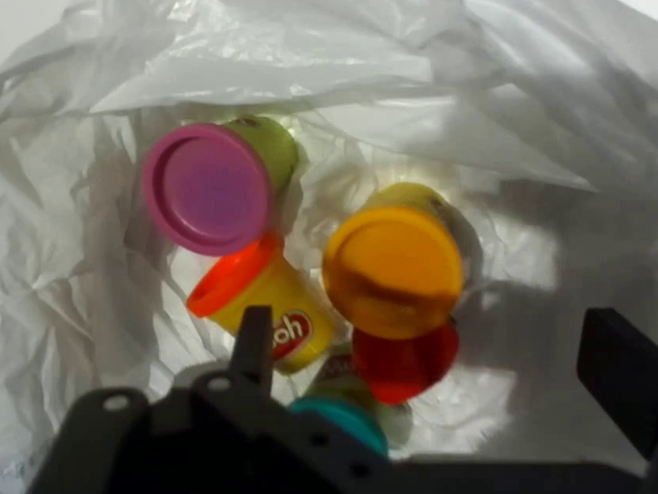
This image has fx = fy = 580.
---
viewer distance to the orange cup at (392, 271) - 209 mm.
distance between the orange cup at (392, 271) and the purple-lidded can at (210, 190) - 73 mm.
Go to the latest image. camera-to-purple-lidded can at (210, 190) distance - 214 mm.
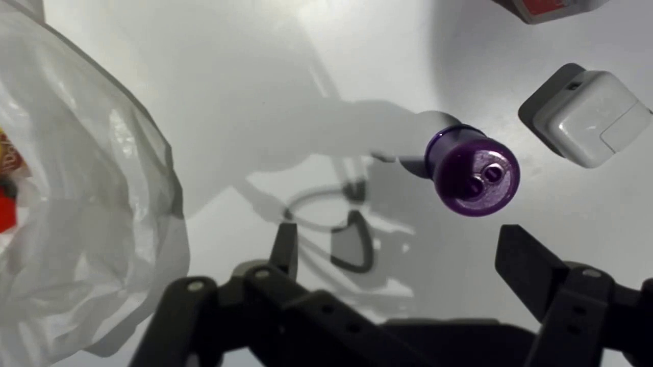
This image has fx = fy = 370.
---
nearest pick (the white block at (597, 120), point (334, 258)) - The white block at (597, 120).
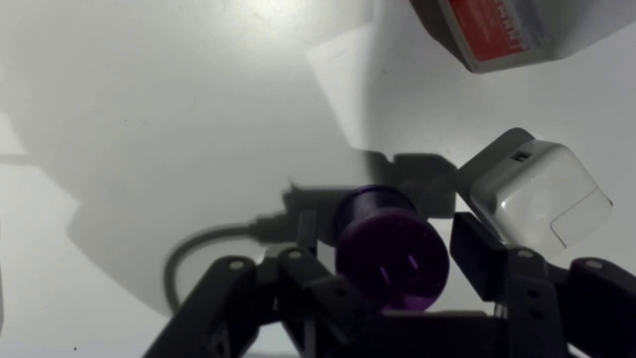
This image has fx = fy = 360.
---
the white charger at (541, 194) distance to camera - 162 mm.
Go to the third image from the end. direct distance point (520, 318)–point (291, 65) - 147 mm.
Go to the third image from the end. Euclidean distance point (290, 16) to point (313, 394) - 149 mm.
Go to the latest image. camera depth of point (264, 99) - 184 mm.
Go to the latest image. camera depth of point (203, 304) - 96 mm.
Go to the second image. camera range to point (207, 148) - 279 mm.
